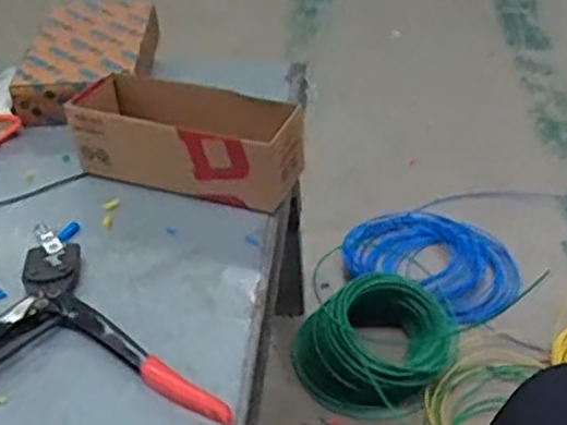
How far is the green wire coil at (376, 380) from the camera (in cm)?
110.5
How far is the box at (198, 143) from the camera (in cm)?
76.6
